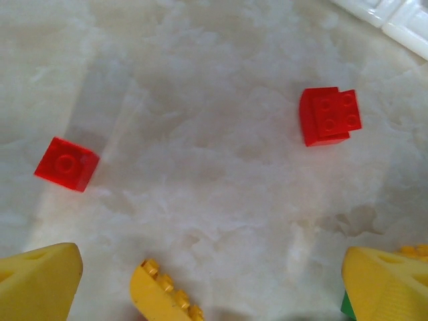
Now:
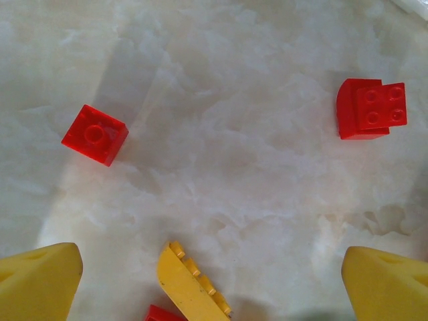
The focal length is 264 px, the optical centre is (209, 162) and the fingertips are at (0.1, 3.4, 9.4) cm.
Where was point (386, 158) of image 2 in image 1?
[352, 160]
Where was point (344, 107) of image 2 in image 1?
[305, 116]
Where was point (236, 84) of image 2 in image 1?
[201, 103]
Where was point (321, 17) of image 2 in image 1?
[279, 32]
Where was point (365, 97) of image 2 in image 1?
[320, 105]
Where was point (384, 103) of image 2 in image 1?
[338, 110]
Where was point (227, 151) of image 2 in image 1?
[196, 167]
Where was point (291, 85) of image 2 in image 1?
[254, 99]
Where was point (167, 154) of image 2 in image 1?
[138, 175]
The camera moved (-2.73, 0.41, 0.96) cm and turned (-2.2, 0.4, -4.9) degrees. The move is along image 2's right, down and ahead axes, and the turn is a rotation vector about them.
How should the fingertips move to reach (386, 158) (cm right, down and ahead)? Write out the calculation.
Same point in image 1: (352, 160)
Lens distortion: small
Corrected for the turn = (352, 160) rotated by (2.2, -0.4, 4.9) degrees = (350, 162)
Disparity in x = 350 − 386 = -36 px
Pixels from centre = 350 − 209 = 141 px
Depth = (focal length × move right − pixels from centre × move ahead) ÷ disparity = (264 × (-2.73) − 141 × 0.96) ÷ (-36) = (-720.72 − 135.36) ÷ (-36) = -856.08 ÷ (-36) = 23.8 cm
Right of the camera ≈ 16.2 cm
Down from the camera ≈ -0.4 cm
From the fingertips = (right, down, depth) − fingertips = (16.2, -0.4, 23.8) − (0.1, 3.4, 9.4) = (16.1, -3.8, 14.4) cm
Is that point where the fingertips would close? no
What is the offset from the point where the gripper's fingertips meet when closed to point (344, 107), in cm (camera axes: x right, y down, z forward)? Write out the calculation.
Same point in image 1: (305, 116)
Lens distortion: small
Corrected for the turn = (305, 116) rotated by (2.2, -0.4, 4.9) degrees = (308, 114)
Disparity in x = 308 − 344 = -36 px
Pixels from centre = 308 − 209 = 99 px
Depth = (focal length × move right − pixels from centre × move ahead) ÷ disparity = (264 × (-2.73) − 99 × 0.96) ÷ (-36) = (-720.72 − 95.04) ÷ (-36) = -815.76 ÷ (-36) = 22.7 cm
Right of the camera = (x − centre x) × depth ÷ focal length = (344 − 209) × 22.7 ÷ 264 = 11.6 cm
Down from the camera = (y − centre y) × depth ÷ focal length = (107 − 162) × 22.7 ÷ 264 = -4.7 cm
From the fingertips = (right, down, depth) − fingertips = (11.6, -4.7, 22.7) − (0.1, 3.4, 9.4) = (11.5, -8.1, 13.3) cm
Is that point where the fingertips would close? no
